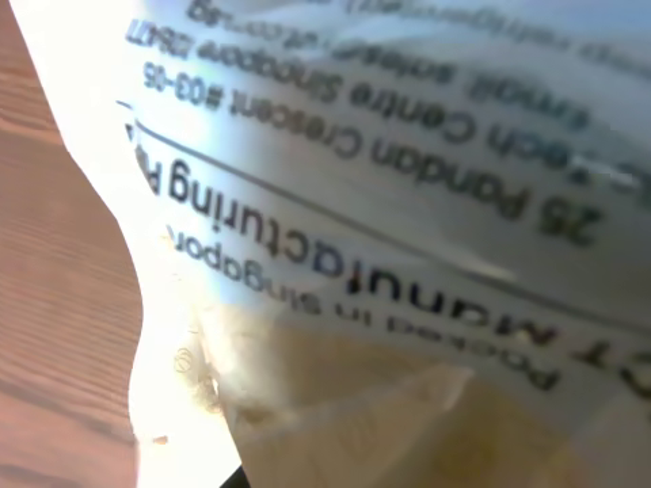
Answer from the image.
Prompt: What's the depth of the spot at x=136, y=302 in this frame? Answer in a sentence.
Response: I'd say 32.7 centimeters.

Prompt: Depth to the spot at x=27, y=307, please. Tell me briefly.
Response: About 34.5 centimeters from the camera.

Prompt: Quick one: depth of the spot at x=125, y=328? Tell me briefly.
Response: Roughly 32.8 centimeters.

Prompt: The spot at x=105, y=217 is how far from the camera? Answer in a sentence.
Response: The depth is 33.0 centimeters.

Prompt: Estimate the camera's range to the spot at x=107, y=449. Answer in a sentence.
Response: Its depth is about 33.2 centimeters.

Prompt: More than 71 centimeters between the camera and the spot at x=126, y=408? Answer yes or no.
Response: No.

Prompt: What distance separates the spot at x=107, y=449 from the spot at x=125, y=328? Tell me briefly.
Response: Roughly 9.1 centimeters.

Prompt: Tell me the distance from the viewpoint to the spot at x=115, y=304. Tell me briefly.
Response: Maybe 32.9 centimeters.

